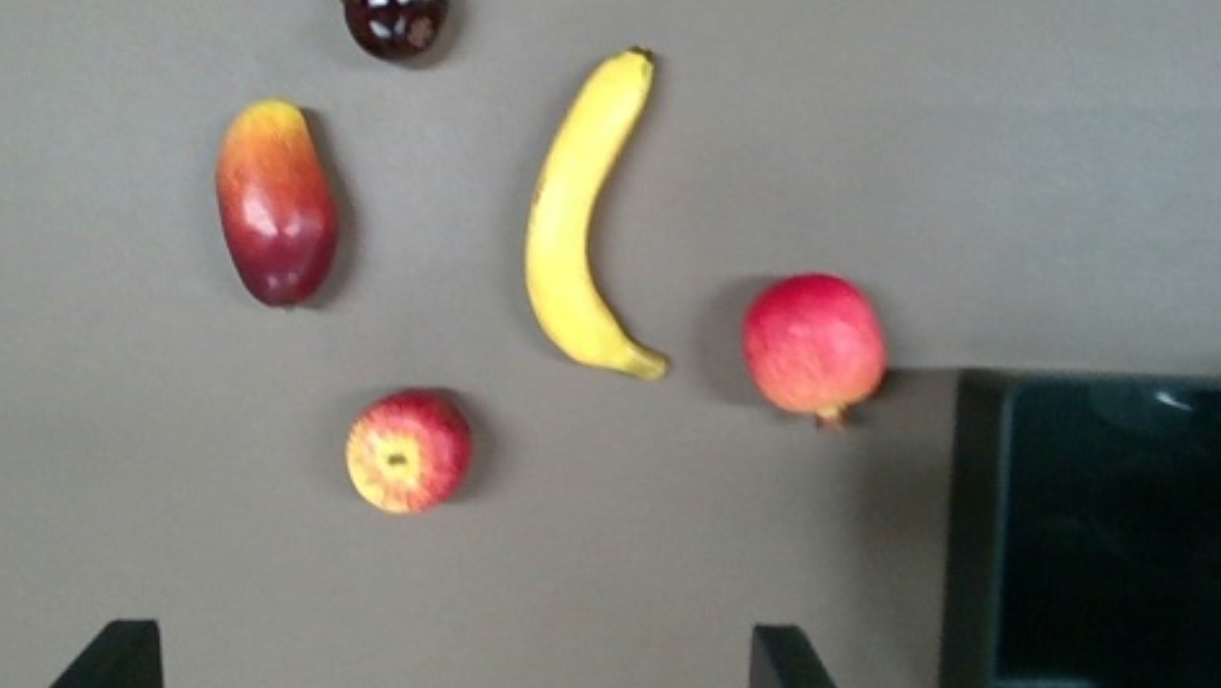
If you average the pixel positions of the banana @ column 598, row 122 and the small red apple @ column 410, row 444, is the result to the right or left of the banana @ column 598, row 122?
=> Left.
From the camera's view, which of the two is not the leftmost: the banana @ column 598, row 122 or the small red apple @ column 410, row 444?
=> The banana.
